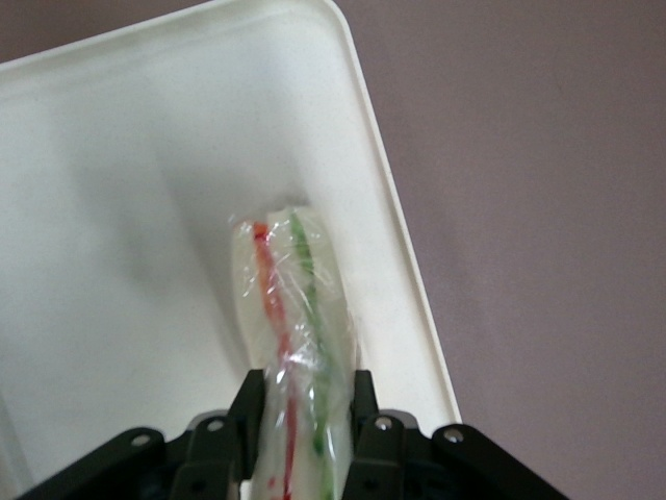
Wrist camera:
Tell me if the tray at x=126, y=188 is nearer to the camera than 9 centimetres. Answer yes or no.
no
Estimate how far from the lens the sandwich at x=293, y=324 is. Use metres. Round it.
Measured from the camera, the sandwich at x=293, y=324 is 0.15 metres away.
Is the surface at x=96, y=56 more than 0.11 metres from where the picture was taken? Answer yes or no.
yes
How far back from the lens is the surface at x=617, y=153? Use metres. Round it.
From the lens, the surface at x=617, y=153 is about 0.23 metres away.
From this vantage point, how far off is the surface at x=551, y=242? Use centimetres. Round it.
Along the camera's viewing axis, the surface at x=551, y=242 is 23 centimetres out.
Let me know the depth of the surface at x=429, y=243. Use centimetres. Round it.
Measured from the camera, the surface at x=429, y=243 is 23 centimetres away.
